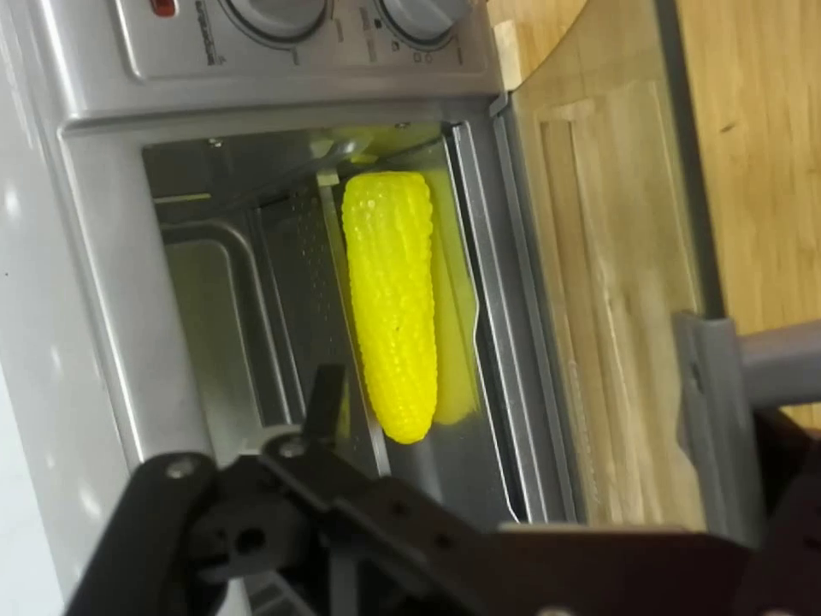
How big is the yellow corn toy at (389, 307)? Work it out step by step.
True size ≈ 15.8 cm
Edge pixels: (386, 172), (393, 439)
Size in pixels = √((393 - 386)² + (439 - 172)²) = 267 px
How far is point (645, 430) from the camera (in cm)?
33.7
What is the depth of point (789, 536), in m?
0.086
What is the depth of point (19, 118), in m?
0.225
